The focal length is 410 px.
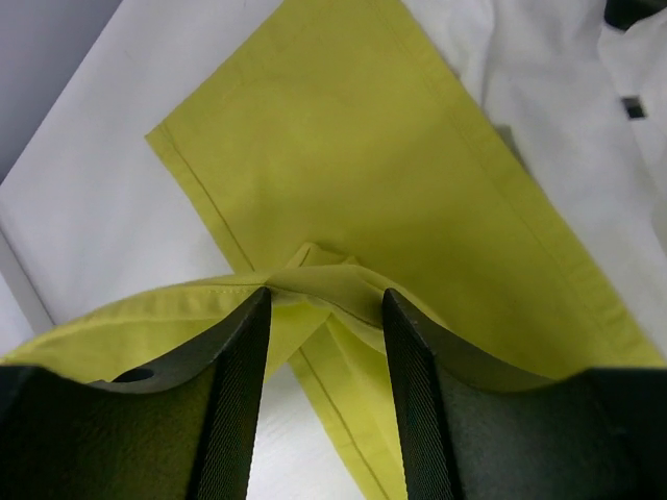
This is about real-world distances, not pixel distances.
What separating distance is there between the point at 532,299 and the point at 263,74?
0.209 metres

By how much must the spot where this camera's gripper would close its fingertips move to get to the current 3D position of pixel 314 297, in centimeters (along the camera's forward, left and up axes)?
(-0.3, 0.4, 0.2)

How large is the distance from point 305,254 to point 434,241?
81mm

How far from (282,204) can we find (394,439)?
0.166 metres

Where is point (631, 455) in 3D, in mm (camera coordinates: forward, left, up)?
(34, -25, -17)

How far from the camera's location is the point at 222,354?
0.088 metres

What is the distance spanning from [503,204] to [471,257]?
0.033m

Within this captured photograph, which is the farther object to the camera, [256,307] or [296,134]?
[296,134]

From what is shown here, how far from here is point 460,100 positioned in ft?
0.715

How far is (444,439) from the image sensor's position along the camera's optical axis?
0.245 ft

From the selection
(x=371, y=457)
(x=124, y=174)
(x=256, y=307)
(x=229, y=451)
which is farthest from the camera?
(x=124, y=174)

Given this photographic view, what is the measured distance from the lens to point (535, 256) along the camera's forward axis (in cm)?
21.2

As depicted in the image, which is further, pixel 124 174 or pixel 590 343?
pixel 124 174

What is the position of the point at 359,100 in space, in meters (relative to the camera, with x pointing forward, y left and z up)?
(0.239, -0.014, 0.089)

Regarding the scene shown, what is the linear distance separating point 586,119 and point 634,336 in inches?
4.28

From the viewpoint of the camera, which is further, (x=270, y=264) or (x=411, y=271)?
(x=270, y=264)

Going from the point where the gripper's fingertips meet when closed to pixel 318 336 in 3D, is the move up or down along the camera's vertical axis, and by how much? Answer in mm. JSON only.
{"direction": "down", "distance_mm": 38}

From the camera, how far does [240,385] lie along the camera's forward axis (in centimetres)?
9.9

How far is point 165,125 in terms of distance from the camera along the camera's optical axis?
293 millimetres

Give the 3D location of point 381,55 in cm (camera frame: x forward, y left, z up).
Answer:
(23.1, -2.7, 11.2)

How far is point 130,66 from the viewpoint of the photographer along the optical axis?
0.973 ft

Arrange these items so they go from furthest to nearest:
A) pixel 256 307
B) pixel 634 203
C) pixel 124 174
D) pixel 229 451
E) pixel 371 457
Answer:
pixel 124 174 > pixel 371 457 > pixel 634 203 > pixel 256 307 > pixel 229 451

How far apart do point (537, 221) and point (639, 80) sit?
7.3 cm

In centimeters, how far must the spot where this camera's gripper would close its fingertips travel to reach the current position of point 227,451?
6.9

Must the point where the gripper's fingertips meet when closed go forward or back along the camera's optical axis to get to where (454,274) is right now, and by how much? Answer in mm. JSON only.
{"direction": "forward", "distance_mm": 83}

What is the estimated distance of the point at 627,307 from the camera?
7.79 inches

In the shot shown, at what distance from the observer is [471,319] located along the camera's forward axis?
0.759 ft
